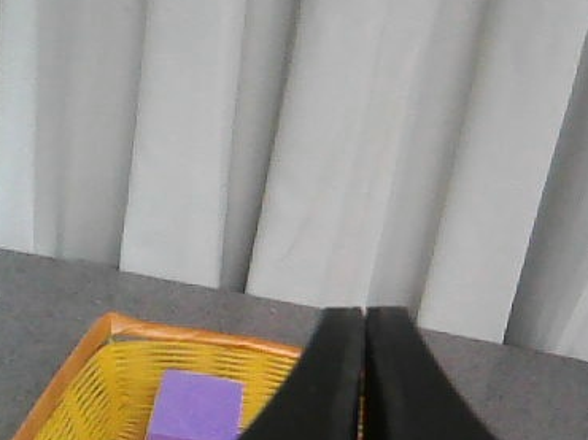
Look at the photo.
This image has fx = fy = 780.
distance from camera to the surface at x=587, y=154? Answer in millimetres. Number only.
743

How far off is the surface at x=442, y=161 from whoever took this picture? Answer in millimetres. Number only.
772

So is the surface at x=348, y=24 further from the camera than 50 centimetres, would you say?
yes

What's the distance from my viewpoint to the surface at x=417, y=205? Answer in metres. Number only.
0.800

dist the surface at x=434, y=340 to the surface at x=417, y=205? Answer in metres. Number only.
0.143

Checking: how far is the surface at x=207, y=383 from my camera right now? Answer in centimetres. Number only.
59.2

